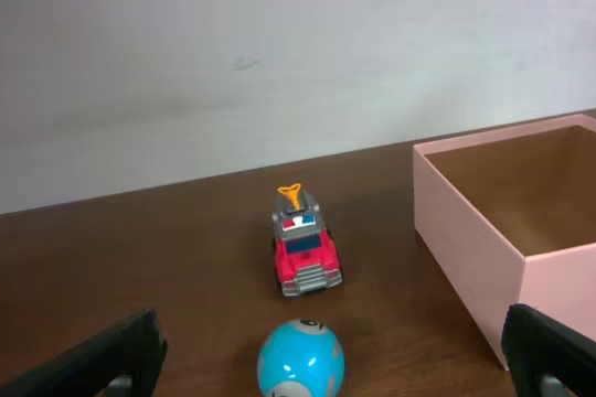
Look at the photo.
The lateral offset of the red toy truck from the gripper fingertips is 2.9 cm to the left.
For the fingers to line up with the blue ball, the hand should shift 2.2 cm to the left.
For the arm to point straight at the blue ball, its up/down shift in the gripper's own frame is 11.8 cm down.
